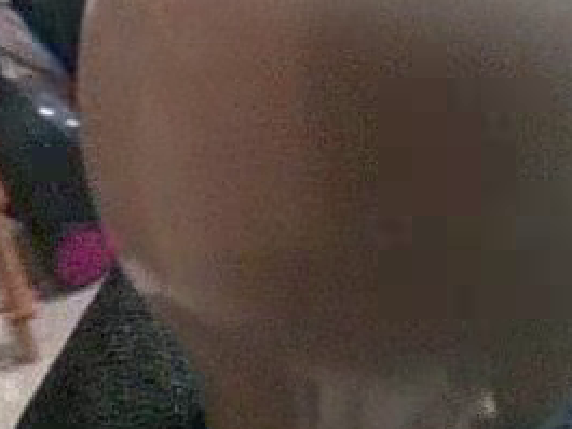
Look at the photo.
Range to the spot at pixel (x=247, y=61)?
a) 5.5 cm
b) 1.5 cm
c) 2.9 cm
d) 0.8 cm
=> a
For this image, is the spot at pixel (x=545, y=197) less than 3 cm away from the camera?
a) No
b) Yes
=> a
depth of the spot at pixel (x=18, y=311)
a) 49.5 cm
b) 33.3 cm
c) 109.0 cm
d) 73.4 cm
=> c
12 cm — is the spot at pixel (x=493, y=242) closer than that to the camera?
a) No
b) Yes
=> b
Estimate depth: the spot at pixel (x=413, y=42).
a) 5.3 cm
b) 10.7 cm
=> a
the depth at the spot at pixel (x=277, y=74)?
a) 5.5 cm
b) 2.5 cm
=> a
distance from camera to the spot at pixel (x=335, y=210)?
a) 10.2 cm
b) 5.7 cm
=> b
